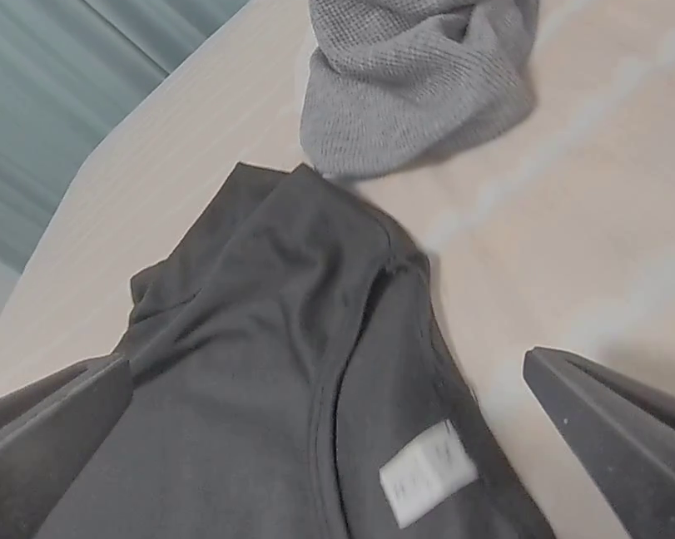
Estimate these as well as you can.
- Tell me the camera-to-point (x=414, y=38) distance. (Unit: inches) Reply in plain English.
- 7.1 inches or so.
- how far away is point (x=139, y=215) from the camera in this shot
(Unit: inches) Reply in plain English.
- It's 20.1 inches away.
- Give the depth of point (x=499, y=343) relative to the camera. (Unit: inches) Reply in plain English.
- Its depth is about 6.1 inches.
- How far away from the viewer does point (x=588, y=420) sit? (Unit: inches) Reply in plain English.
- I'd estimate 3.0 inches.
